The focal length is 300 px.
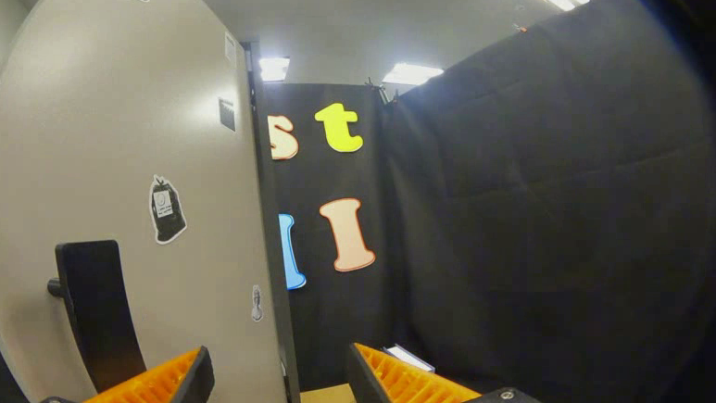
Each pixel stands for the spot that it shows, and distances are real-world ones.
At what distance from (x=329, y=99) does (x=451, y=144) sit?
2.291 feet

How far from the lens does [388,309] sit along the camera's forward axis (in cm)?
116.1

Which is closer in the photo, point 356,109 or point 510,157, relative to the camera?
point 510,157

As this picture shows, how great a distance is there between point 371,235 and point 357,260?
0.452 ft

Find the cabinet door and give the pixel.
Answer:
(118, 182)

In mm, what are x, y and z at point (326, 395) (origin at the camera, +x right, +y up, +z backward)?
(-55, -663, -736)

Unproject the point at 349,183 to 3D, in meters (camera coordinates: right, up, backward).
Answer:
(-0.035, 0.089, -1.338)

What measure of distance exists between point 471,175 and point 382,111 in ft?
2.264

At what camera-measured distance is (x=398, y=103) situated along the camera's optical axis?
4.790 feet

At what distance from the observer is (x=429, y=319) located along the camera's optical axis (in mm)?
1099

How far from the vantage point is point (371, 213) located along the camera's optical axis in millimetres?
1304

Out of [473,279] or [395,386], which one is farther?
[473,279]

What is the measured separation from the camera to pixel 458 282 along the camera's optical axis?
3.503 feet

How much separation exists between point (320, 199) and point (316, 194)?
0.112 feet

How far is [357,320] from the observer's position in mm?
1113

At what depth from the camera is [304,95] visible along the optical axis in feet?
4.824

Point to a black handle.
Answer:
[97,312]

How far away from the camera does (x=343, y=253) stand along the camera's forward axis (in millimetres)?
1199

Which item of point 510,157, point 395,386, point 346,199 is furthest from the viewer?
point 346,199

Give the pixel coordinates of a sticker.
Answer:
(167,208)
